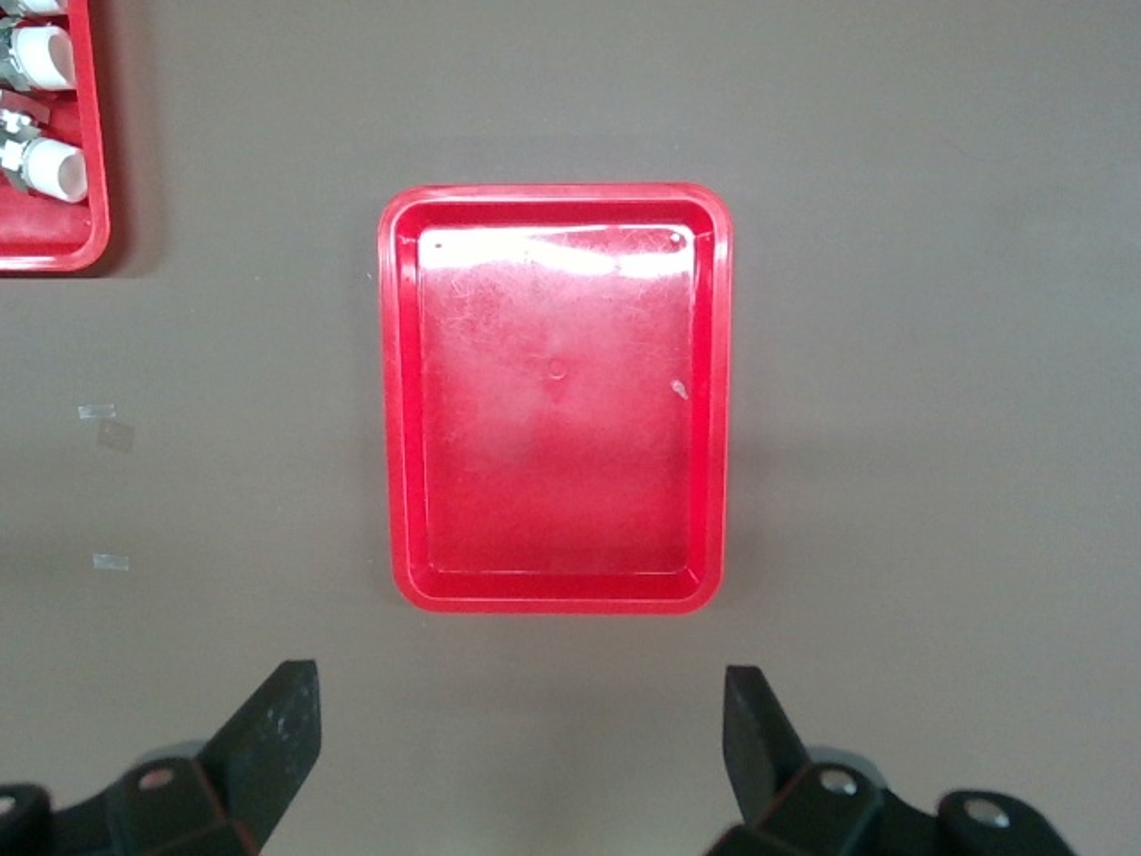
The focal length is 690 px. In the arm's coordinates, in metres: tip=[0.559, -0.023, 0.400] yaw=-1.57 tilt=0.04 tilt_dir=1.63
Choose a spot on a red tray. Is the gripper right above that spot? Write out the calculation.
Red tray: pixel (557, 402)
Spot straight below the gripper: (577, 445)
Error right in the image ~ -0.017 m
Error up in the image ~ 0.036 m
Image right, in the arm's axes = (cos(yaw), sin(yaw)) = (cos(-1.57), sin(-1.57)) = (0.001, -1.000)
Image up, in the arm's axes = (-sin(yaw), cos(yaw)) = (1.000, 0.001)
Move = error right * image right + error up * image up = -0.017 * (0.001, -1.000) + 0.036 * (1.000, 0.001) = (0.036, 0.017) m
Goal = tip + move = (0.559, -0.023) + (0.036, 0.017) = (0.595, -0.006) m
Distance to move = sqrt(0.036**2 + 0.017**2) = 0.040 m
Lined up (within 0.02 m)? 0.040 >= 0.02, so no
